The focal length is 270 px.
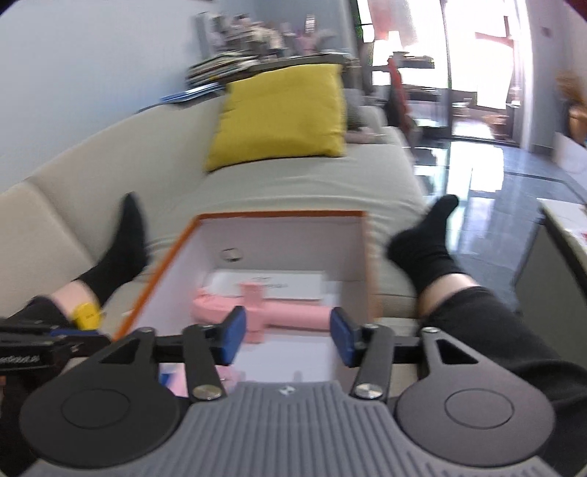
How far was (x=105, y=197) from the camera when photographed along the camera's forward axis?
1.616ft

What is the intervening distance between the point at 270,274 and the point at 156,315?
0.508 ft

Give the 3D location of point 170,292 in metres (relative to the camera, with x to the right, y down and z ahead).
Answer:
(-0.131, 0.052, 0.274)

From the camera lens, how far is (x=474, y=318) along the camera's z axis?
21.1cm

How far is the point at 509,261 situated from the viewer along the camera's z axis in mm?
850

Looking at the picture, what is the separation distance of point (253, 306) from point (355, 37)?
2.263 meters

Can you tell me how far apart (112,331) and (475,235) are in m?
1.356

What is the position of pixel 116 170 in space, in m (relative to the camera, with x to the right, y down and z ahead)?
(-0.412, -0.176, 0.531)

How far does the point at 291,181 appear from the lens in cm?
61.3

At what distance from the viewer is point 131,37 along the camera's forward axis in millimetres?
683

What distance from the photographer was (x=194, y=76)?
105.1cm

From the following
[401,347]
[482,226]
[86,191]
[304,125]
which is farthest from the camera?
[482,226]

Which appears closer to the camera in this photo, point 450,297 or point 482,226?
point 450,297

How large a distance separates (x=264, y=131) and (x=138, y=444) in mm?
821

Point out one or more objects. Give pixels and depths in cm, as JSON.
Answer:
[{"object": "pink holder", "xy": [264, 312], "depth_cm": 29.7}, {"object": "white card", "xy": [279, 284], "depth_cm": 33.3}]

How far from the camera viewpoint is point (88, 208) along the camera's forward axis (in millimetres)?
450

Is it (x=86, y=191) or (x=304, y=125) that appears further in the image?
(x=304, y=125)

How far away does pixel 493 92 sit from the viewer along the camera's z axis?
86.74 inches
